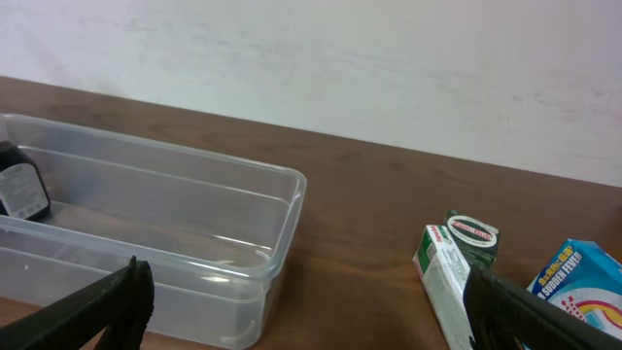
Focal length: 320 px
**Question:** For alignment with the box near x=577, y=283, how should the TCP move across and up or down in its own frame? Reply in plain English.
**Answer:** It's 20.7 cm right and 10.5 cm down in the gripper's frame.

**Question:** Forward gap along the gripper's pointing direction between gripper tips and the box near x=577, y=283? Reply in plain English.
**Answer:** 11.4 cm or so.

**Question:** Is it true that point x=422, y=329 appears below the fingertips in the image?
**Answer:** Yes.

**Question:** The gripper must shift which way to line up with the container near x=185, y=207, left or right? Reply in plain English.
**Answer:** Confirmed: left.

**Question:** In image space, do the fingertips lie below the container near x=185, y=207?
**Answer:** Yes.

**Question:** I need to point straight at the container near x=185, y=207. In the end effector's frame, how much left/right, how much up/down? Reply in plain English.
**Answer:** Move 13.2 cm left and 10.0 cm down.

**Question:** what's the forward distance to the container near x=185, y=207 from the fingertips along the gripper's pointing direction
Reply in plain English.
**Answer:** That'd be 21.6 cm.

